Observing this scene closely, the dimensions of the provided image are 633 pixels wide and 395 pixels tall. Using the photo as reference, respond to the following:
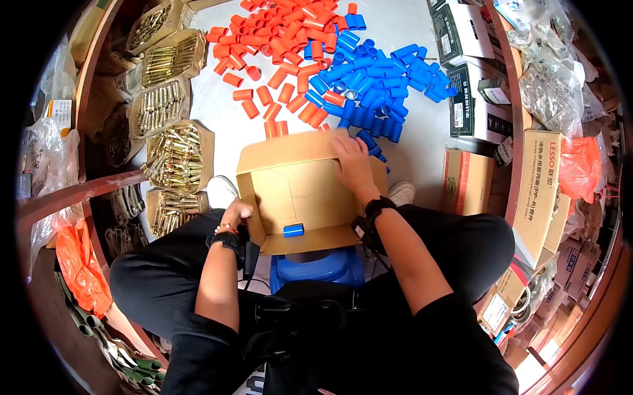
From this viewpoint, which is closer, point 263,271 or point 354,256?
point 354,256

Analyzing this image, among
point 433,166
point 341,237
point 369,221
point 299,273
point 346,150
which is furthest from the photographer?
point 433,166

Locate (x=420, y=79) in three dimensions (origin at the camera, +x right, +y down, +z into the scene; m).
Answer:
(0.280, -0.354, 0.468)

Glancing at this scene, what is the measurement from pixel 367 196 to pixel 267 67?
1.398 ft

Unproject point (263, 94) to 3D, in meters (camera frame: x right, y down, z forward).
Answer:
(-0.158, -0.275, 0.455)

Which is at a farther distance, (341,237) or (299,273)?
(341,237)

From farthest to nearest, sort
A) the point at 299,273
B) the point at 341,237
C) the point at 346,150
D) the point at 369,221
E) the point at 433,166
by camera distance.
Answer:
the point at 433,166 → the point at 341,237 → the point at 299,273 → the point at 346,150 → the point at 369,221

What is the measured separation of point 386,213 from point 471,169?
0.384 m

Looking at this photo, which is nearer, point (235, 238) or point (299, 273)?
point (235, 238)

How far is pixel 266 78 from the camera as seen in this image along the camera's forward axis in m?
0.453

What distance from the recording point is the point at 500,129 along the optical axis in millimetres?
440

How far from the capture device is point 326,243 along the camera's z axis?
49.8 centimetres

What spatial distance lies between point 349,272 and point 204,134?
503 millimetres

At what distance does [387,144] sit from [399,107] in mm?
114

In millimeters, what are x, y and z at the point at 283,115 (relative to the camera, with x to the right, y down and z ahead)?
(-108, -223, 490)

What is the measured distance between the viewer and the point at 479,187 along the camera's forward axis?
0.484 metres

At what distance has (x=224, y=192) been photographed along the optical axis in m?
0.479

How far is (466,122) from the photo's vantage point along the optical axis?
0.464 metres

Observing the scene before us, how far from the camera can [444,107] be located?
1.739ft

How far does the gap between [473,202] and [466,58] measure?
44.2cm

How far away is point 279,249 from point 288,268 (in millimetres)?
59

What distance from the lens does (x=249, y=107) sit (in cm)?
45.8

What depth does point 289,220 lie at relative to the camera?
556mm
